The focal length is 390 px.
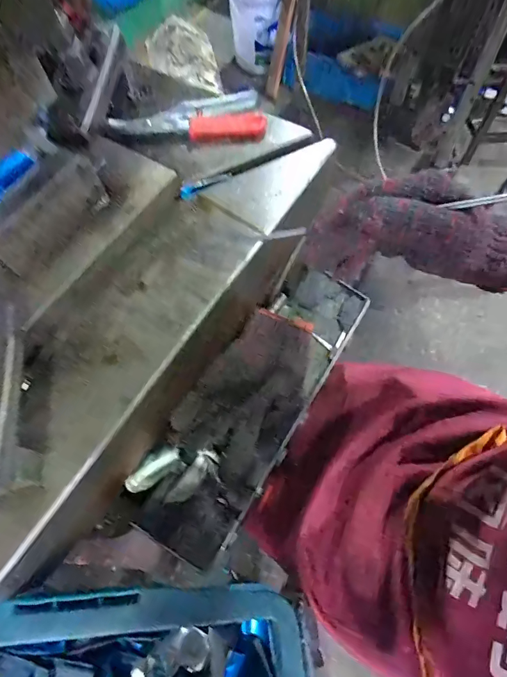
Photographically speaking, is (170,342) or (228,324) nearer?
(170,342)

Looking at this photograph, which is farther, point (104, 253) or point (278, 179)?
point (278, 179)

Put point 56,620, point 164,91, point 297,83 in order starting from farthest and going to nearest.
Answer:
point 297,83 > point 164,91 > point 56,620

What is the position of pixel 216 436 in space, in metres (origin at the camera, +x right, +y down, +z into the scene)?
(-0.043, 0.111, 0.445)

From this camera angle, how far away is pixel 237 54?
1.91 meters

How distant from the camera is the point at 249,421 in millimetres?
457

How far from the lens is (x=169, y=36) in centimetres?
175.5

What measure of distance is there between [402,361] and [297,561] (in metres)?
0.92

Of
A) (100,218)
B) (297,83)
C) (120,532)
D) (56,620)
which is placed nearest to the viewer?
(56,620)

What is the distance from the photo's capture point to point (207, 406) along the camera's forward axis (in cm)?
45.1

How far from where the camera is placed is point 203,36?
1.89 metres

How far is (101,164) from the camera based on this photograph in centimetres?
41.3

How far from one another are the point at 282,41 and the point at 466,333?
139.1 centimetres

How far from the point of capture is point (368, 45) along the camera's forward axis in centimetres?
130.9

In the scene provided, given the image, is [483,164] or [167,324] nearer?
[167,324]

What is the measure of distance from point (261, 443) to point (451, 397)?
9.77 inches

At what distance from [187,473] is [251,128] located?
40.5 centimetres

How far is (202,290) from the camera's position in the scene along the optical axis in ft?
1.27

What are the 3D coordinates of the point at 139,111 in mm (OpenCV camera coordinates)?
(-145, -288, 499)

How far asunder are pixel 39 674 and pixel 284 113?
204.2cm

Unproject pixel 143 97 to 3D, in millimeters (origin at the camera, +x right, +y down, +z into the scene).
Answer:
(-142, -311, 505)

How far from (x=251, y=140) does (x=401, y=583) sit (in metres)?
0.52

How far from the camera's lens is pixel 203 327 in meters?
0.47
